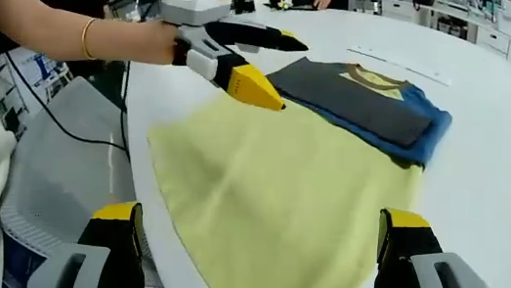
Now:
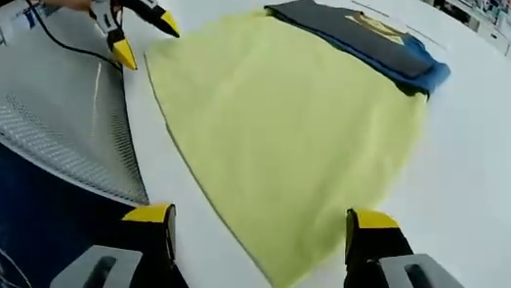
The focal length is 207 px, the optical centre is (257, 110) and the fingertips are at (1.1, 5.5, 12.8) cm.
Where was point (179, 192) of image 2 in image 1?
[186, 282]
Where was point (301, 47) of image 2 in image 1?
[295, 126]
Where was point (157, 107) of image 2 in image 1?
[163, 201]
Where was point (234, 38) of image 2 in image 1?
[230, 121]
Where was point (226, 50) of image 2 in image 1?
[222, 137]
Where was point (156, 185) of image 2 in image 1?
[168, 274]
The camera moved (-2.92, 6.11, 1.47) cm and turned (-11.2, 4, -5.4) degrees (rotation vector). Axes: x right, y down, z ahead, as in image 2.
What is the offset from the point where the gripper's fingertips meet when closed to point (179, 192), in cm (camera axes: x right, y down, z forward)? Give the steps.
In image 1: (186, 282)
Lens distortion: too large to triangulate
Depth by eye ~ 14.6 cm
Right of the camera ~ -6.1 cm
Down from the camera ~ 6.5 cm
Offset = (right, down, depth) - fingertips = (-6.1, 6.5, 14.6) - (1.1, 5.5, 12.8) = (-7.2, 1.0, 1.8) cm
Between the fingers? no
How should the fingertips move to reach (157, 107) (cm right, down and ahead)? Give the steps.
In image 1: (163, 201)
Lens distortion: too large to triangulate
Depth by eye ~ 21.6 cm
Right of the camera ~ -11.3 cm
Down from the camera ~ -0.4 cm
Offset = (right, down, depth) - fingertips = (-11.3, -0.4, 21.6) - (1.1, 5.5, 12.8) = (-12.4, -5.9, 8.8) cm
Between the fingers? no
